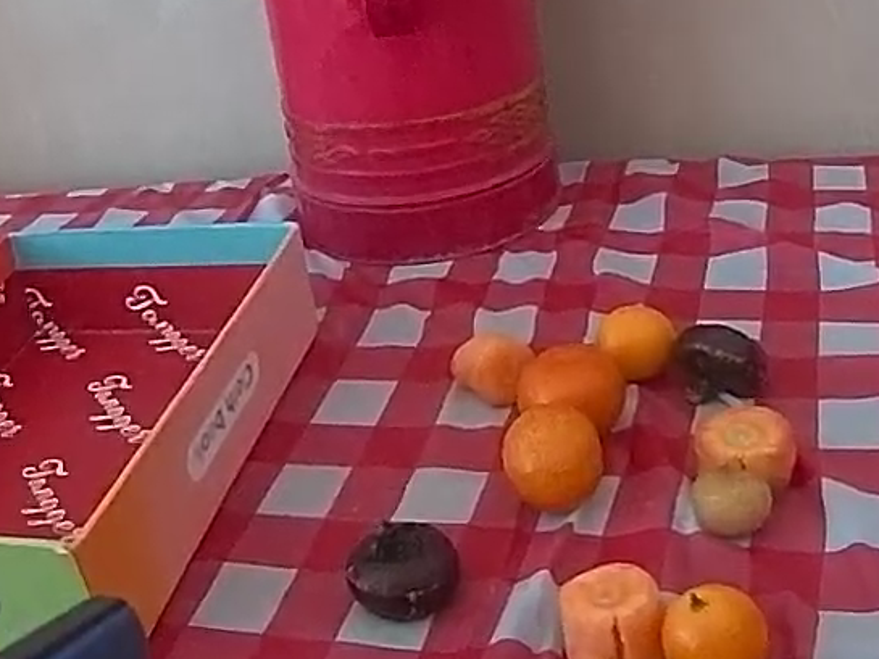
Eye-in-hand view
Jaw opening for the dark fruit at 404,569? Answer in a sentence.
In reality, the dark fruit at 404,569 is 3.8 cm wide.
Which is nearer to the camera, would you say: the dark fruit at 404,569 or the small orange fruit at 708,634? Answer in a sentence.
Of the dark fruit at 404,569 and the small orange fruit at 708,634, the lower depth value goes to the small orange fruit.
